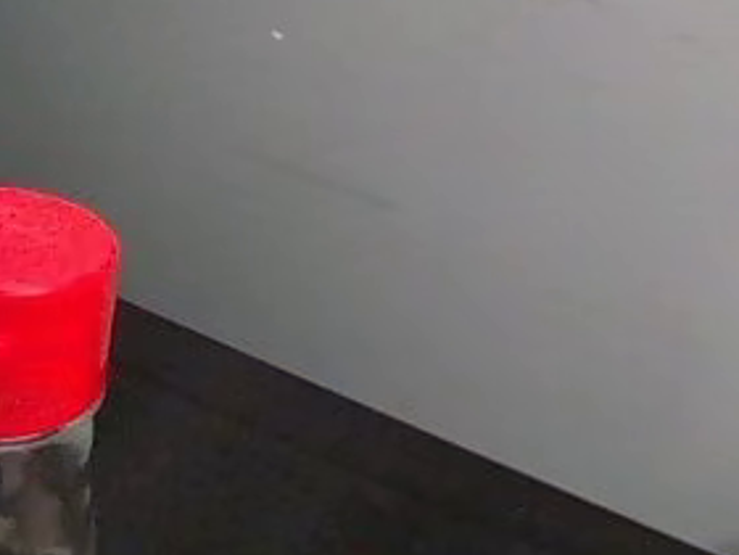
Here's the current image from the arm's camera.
(1) Depth check: which is nearer the camera, point (468, 384) or point (154, 482)?
Solution: point (154, 482)
(2) What's the depth to point (539, 215)? Give it in metres. Just the number.
Solution: 0.68
(3) camera to point (735, 22) distance pls
Give it in metres. Just the number.
Solution: 0.58
(4) Looking at this photo, what's the depth of point (719, 3)? Give it in metres. Just the number.
Solution: 0.58
(5) Is point (452, 490) further back in the scene than point (381, 360)?
Solution: No
